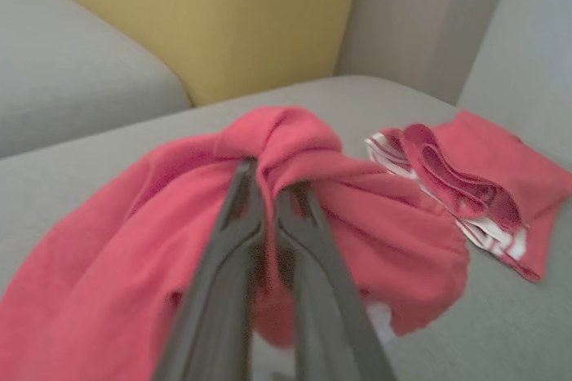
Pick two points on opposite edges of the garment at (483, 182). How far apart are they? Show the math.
Real size ≈ 16.9 cm
Opposite edges: (404, 129), (551, 228)
Size in pixels = √((551 - 404)² + (228 - 129)²) = 177 px
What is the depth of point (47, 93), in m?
0.540
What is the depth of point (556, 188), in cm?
40.7
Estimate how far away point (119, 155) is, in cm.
38.4
